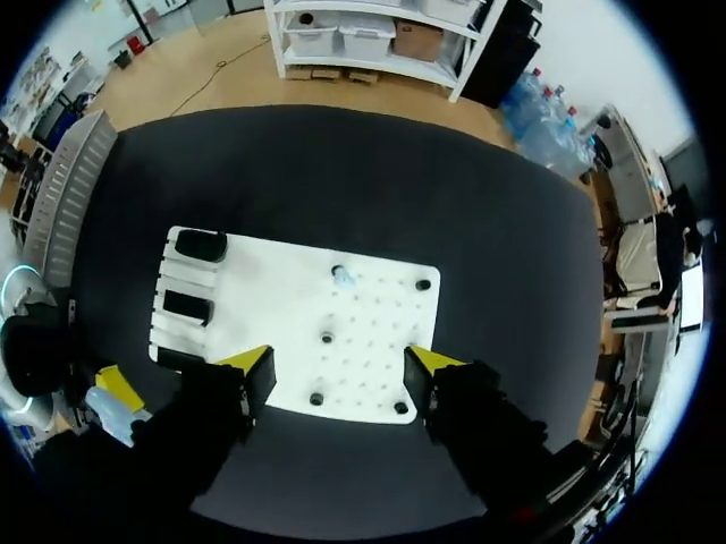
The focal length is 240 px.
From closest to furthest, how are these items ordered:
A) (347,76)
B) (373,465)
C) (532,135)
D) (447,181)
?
(373,465)
(447,181)
(532,135)
(347,76)

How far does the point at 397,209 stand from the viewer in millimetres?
238

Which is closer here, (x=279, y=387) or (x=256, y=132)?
(x=279, y=387)

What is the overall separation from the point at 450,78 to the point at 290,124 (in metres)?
1.467

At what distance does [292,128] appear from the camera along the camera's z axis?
10.03 inches

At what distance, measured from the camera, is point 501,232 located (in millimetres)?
240

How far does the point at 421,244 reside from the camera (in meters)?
0.232

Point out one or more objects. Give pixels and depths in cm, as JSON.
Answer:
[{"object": "small earbud", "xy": [340, 277], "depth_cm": 19.0}]

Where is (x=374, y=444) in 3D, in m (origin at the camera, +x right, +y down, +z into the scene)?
(0.027, 0.185, 0.194)

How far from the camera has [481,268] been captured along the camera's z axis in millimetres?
231

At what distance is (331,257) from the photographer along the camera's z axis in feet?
0.724

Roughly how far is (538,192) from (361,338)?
31.9cm

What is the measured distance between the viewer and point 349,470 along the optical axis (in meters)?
0.186

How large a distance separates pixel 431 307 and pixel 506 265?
4.38 inches

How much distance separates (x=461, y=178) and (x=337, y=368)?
248 millimetres

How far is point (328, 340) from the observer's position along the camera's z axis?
0.198 metres

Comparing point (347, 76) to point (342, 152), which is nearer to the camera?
point (342, 152)

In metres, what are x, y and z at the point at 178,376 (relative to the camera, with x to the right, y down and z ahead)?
(-0.188, 0.125, 0.195)
